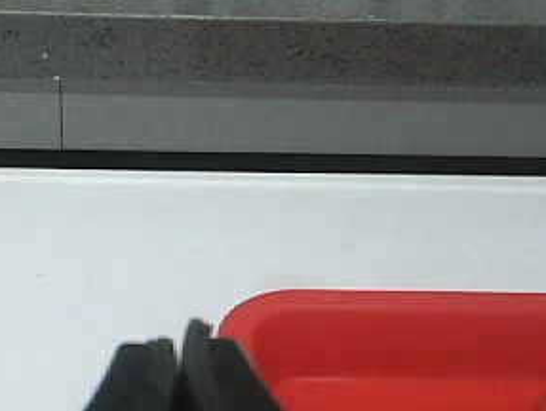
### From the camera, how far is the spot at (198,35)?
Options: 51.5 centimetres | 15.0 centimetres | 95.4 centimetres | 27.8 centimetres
51.5 centimetres

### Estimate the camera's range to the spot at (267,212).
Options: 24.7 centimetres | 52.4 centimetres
52.4 centimetres

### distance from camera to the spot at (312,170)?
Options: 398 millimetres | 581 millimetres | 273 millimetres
581 millimetres

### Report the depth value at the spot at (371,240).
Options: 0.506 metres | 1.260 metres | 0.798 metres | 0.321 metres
0.506 metres

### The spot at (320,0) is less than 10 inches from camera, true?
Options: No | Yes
No

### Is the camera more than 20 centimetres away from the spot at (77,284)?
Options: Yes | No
Yes

